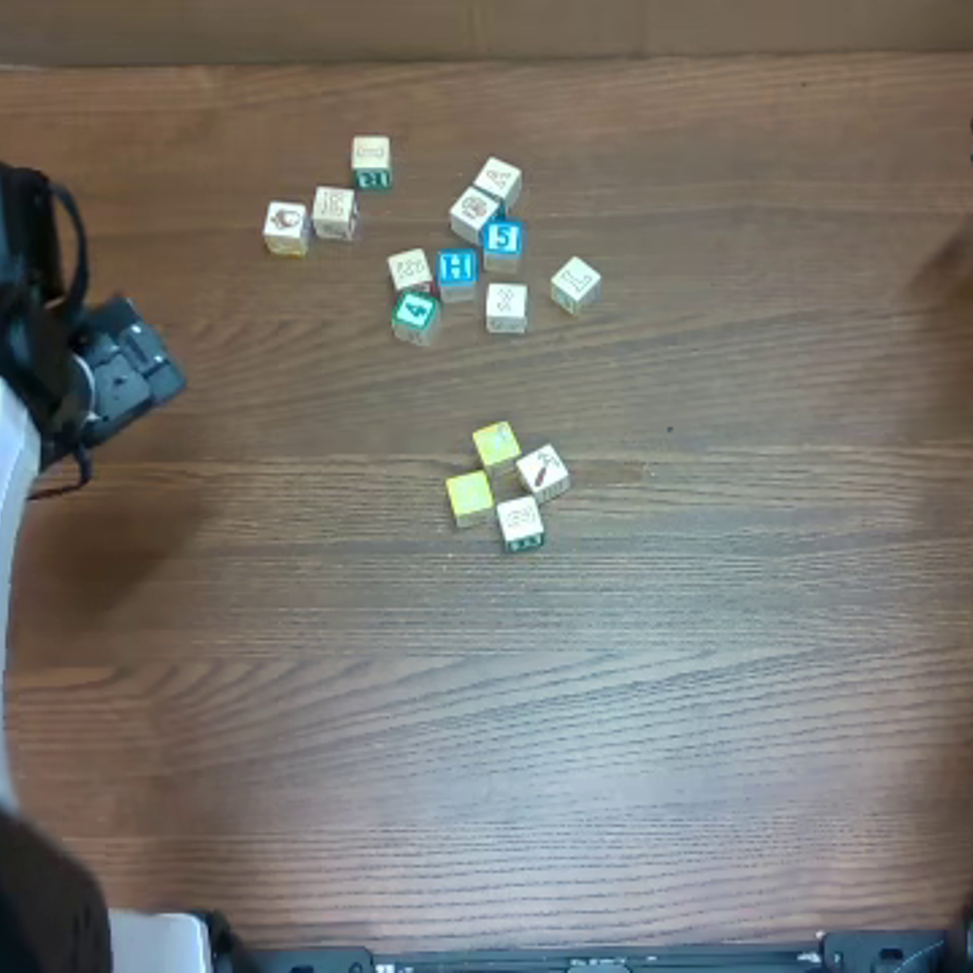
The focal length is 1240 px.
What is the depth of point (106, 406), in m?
0.702
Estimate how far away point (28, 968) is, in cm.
42.5
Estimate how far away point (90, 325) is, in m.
0.703
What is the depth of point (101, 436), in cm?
70.6
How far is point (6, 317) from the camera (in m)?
0.522
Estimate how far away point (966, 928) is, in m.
0.712
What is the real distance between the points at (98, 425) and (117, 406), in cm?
1.5
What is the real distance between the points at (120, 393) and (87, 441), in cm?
3.3
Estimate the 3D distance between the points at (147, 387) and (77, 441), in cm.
4.9
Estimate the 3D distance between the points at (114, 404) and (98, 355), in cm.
2.9
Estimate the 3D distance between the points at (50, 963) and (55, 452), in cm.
33.9
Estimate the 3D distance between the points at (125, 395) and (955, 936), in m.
0.578
